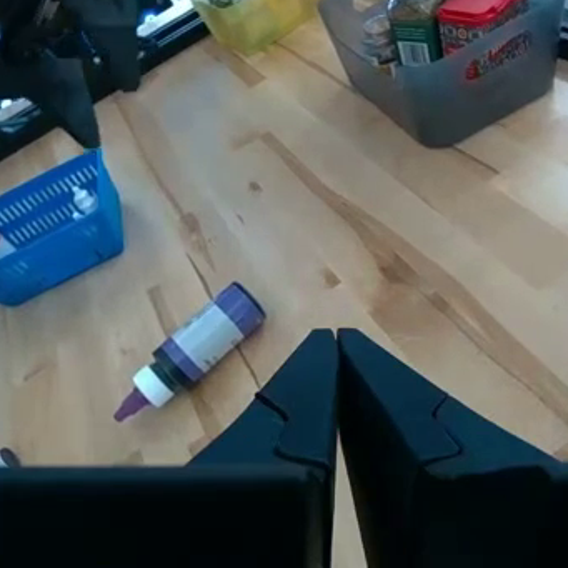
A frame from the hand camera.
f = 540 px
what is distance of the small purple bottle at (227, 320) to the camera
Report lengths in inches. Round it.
Looks like 14 in.
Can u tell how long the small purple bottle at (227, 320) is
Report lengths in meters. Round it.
Around 0.12 m, longest side.
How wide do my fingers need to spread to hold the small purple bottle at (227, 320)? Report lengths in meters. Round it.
It's about 0.03 m across.
